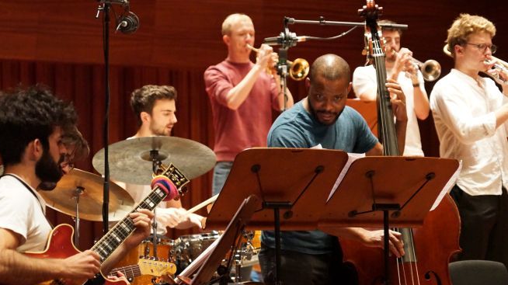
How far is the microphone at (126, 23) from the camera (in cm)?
889.8
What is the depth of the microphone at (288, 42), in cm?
1244.5
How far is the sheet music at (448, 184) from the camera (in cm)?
781.6
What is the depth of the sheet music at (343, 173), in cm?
736.3
